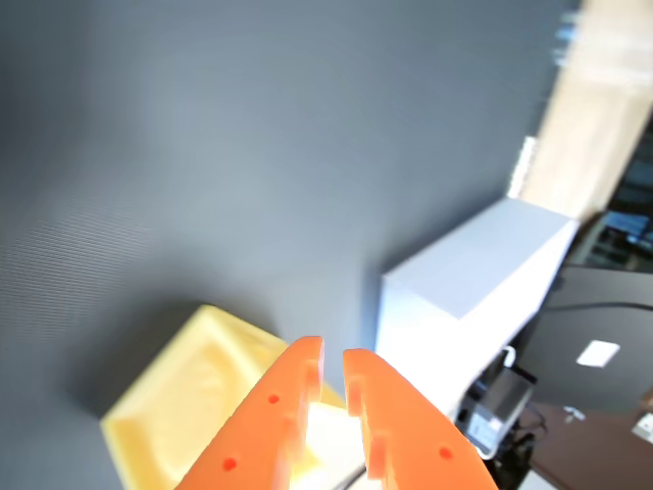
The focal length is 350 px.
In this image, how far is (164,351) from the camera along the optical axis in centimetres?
19.4

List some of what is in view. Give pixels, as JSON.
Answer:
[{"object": "block", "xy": [195, 393]}, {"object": "box", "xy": [463, 296]}]

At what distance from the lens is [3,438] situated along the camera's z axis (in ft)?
0.517
